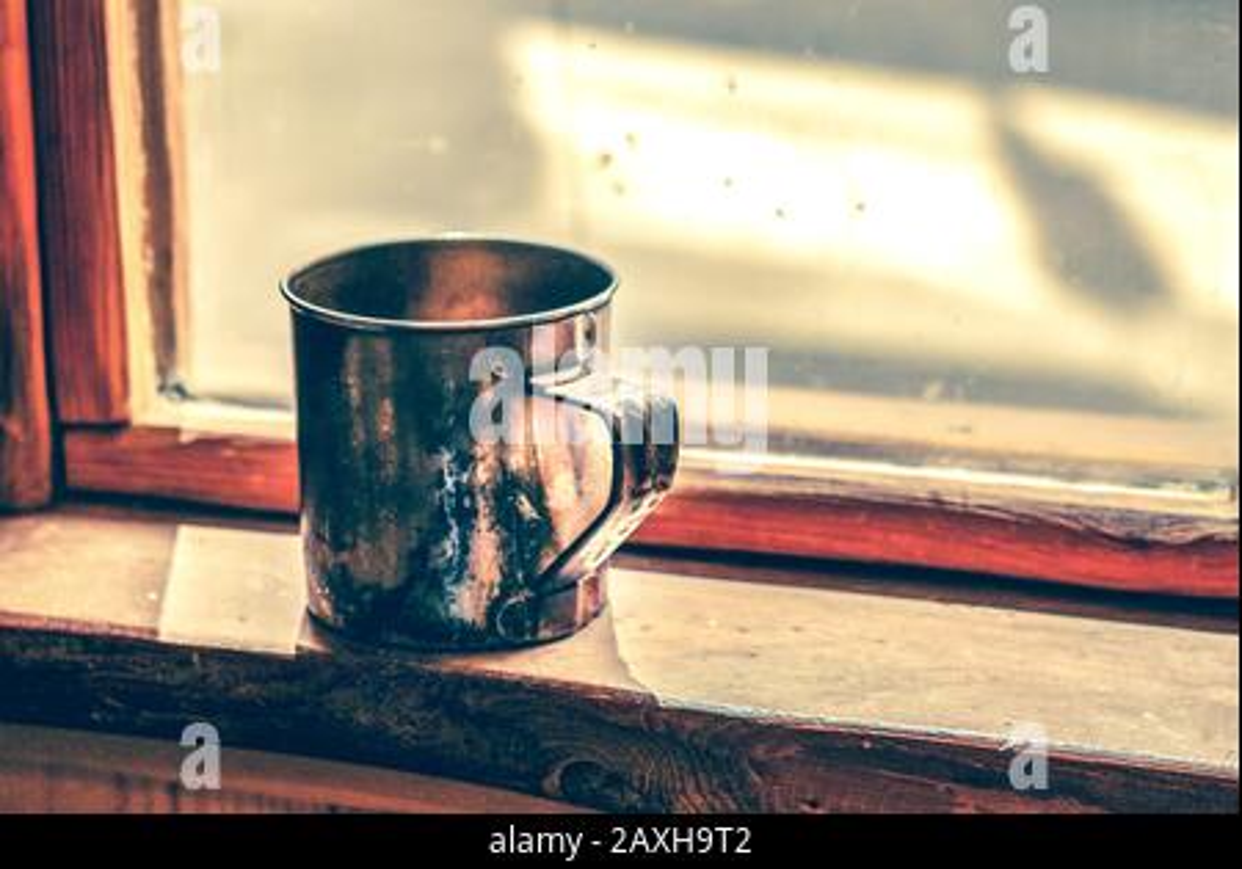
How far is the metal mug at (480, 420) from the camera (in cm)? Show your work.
Endpoints: (474, 236), (474, 652)
Actual size ≈ 10.2 cm
Apparent size = 652 - 236 = 416 px
Focal length ≈ 3950 px
Distance = focal length · actual size / apparent size = 3950 · 10.2 / 416 = 96.9 cm
